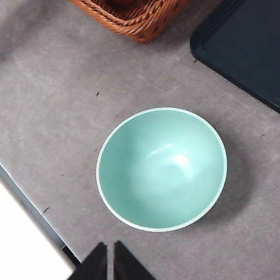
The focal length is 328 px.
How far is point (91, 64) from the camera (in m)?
0.43
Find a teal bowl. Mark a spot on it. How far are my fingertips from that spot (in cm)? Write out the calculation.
Where the fingertips would meet: at (111, 253), depth ≈ 12.3 cm
Teal bowl: at (161, 170), depth ≈ 35.7 cm
Forward = object depth - fingertip depth = 35.7 - 12.3 = 23.4 cm
Right of the fingertips ≈ 5.6 cm
Down from the fingertips ≈ -3.4 cm
Straight-line distance = √(forward² + right² + down²) = √(23.4² + 5.6² + (-3.4)²) = 24.3 cm
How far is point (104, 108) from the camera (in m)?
0.40
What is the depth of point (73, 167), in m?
0.39
